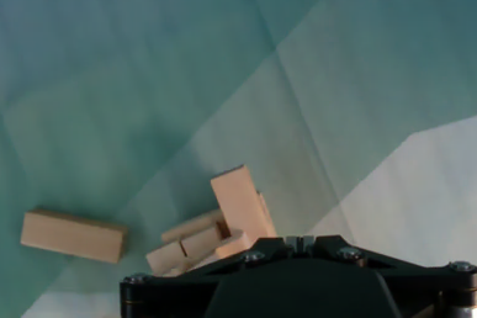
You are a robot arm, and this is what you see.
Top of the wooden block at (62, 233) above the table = 1.7 centimetres
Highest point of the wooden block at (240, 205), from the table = 4.5 centimetres
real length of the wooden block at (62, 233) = 7.7 centimetres
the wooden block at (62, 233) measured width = 2.9 centimetres
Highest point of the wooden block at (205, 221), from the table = 3.2 centimetres
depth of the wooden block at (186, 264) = 37.8 centimetres
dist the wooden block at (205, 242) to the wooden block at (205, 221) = 1.9 centimetres
